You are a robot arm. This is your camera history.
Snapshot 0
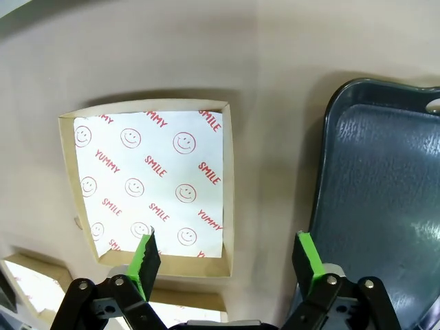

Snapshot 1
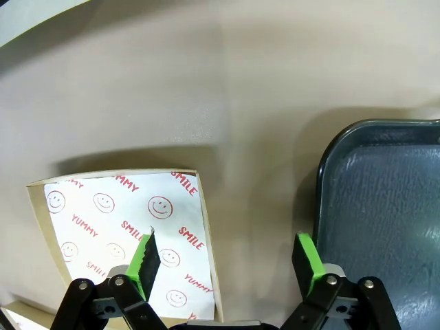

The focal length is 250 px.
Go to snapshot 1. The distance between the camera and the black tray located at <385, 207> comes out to 15.0 centimetres.
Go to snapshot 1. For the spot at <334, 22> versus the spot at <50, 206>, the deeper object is the spot at <50, 206>.
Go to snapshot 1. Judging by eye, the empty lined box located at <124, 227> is 17.4 centimetres from the camera.
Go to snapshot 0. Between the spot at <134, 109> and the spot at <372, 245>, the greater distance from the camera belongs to the spot at <372, 245>.
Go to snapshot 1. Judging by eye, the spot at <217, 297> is 18.1 centimetres from the camera.
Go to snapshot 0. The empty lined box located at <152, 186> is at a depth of 20.4 centimetres.
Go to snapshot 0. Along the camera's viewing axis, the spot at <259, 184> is 19.8 centimetres out.
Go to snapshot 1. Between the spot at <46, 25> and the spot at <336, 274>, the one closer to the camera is the spot at <336, 274>.
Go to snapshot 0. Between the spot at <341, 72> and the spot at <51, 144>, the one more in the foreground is the spot at <341, 72>.
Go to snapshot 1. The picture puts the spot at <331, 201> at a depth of 15.1 centimetres.
